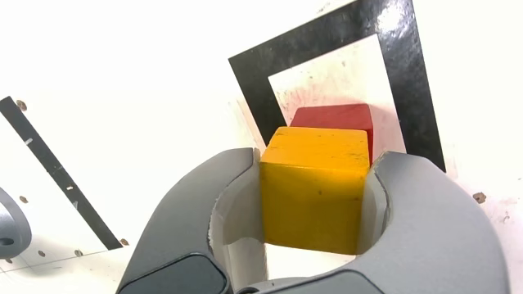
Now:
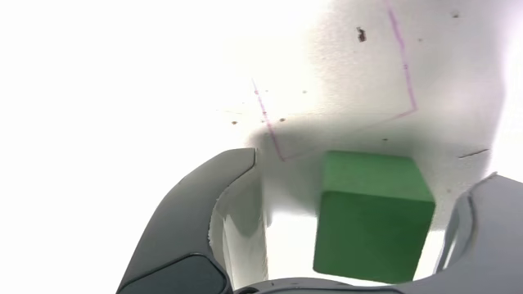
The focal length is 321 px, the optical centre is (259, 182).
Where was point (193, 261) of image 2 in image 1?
on the gripper
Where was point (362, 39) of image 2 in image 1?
out of view
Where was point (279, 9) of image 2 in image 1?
out of view
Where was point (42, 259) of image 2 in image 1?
out of view
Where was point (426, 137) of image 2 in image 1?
out of view
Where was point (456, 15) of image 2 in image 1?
out of view
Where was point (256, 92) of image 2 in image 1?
out of view
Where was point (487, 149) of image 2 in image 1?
out of view
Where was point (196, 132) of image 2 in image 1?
out of view
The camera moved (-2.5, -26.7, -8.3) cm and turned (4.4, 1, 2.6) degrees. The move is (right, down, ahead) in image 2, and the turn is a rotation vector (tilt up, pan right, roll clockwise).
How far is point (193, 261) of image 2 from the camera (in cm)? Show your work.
In image 1: it moves with the camera, so can't triangulate
Estimated depth ≈ 7.2 cm
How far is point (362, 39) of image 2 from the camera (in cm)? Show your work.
In image 1: out of view, so can't triangulate
Estimated depth ≈ 12.6 cm
